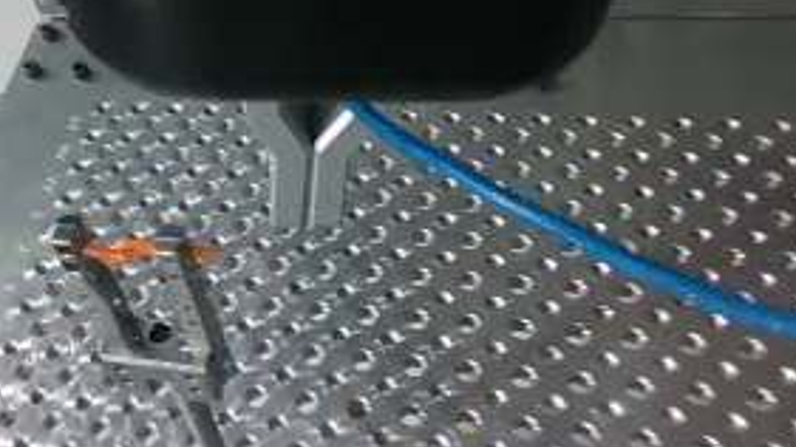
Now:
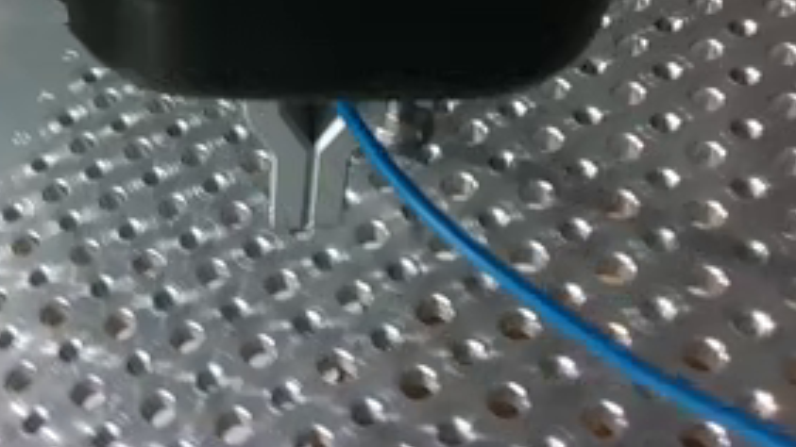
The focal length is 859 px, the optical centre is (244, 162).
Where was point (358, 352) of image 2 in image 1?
out of view
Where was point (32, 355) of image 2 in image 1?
out of view
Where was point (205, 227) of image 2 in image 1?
out of view
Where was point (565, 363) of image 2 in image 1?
out of view
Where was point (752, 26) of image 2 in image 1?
[501, 394]
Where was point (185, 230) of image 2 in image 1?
out of view
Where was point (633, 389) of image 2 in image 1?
out of view
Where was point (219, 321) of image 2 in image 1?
out of view
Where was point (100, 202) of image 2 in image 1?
out of view
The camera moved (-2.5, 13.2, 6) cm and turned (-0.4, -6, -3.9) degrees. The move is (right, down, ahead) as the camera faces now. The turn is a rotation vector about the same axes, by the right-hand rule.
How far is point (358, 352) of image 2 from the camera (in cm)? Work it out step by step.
In image 1: out of view, so can't triangulate
Depth by eye ≈ 21.2 cm
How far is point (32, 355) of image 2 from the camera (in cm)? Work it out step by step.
In image 1: out of view, so can't triangulate
Depth by eye ≈ 23.1 cm
